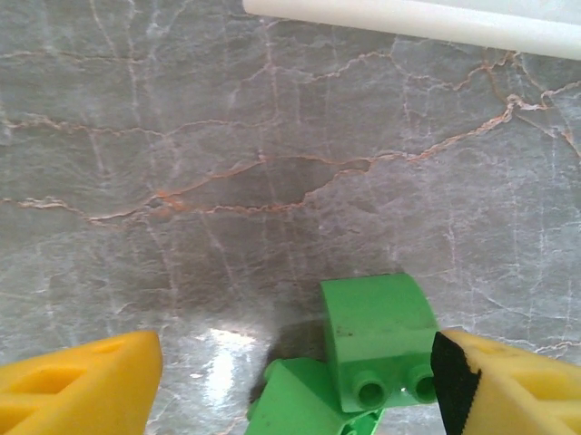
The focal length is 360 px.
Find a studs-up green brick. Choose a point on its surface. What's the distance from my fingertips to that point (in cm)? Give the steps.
Where the fingertips would meet: at (290, 350), depth: about 9.4 cm
Studs-up green brick: at (382, 325), depth: about 10.3 cm
Forward = object depth - fingertip depth = 10.3 - 9.4 = 0.9 cm
Right of the fingertips: about 2.7 cm
Down from the fingertips: about -0.4 cm
Total distance = sqrt(forward^2 + right^2 + down^2) = sqrt(0.9^2 + 2.7^2 + (-0.4)^2) = 2.9 cm
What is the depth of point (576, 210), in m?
0.13
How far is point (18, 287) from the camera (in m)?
0.12
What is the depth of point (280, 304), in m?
0.13
